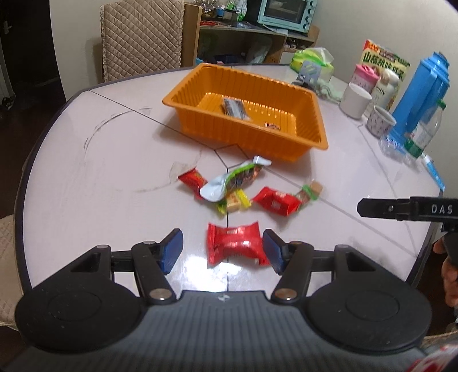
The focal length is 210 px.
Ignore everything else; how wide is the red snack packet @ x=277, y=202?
2.9 cm

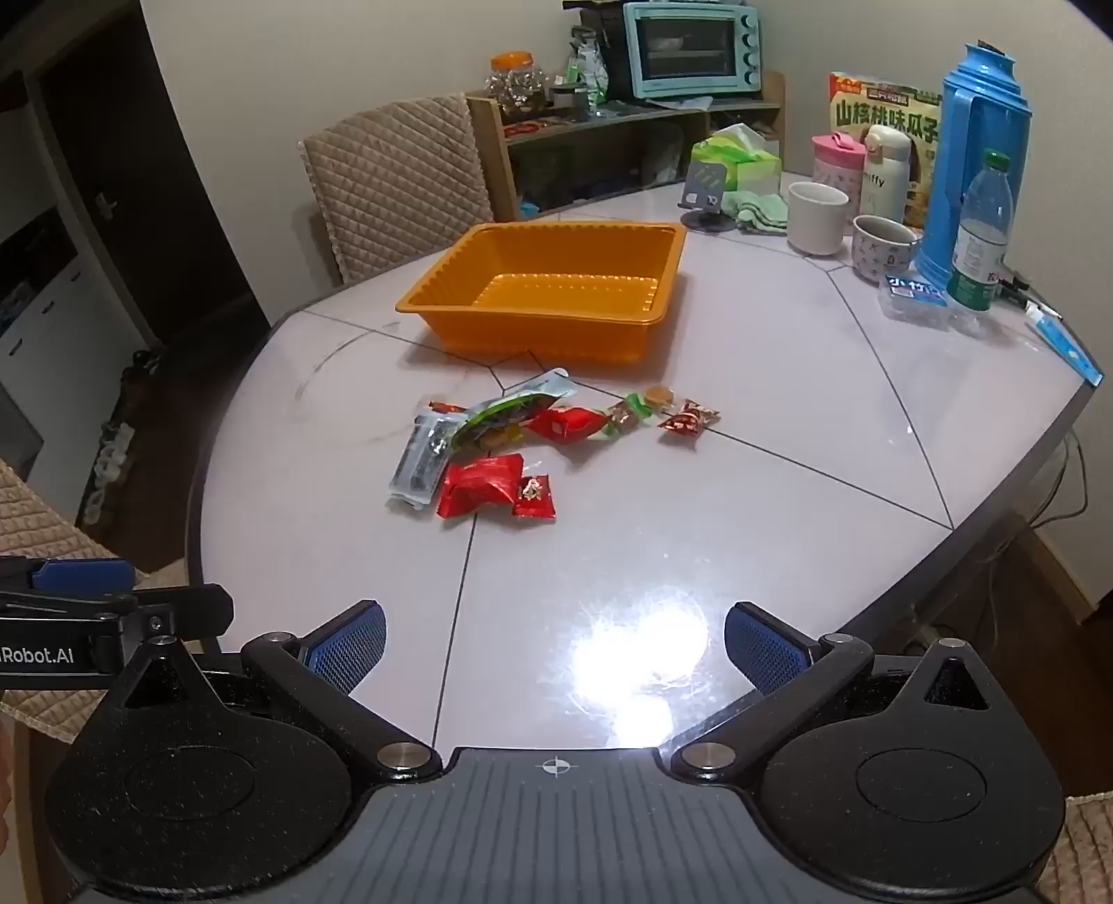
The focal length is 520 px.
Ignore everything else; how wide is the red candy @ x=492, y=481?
3.2 cm

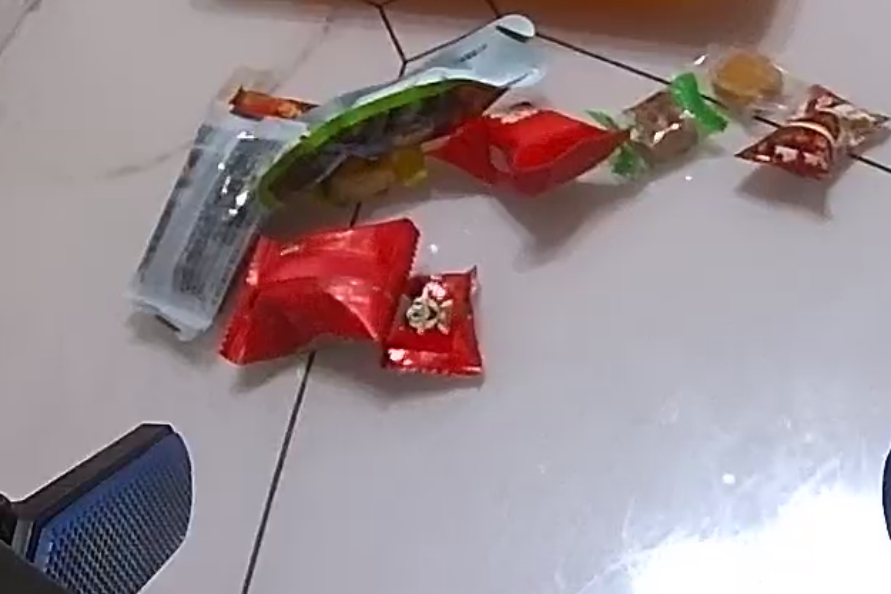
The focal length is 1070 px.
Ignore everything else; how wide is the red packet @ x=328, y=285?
3.4 cm

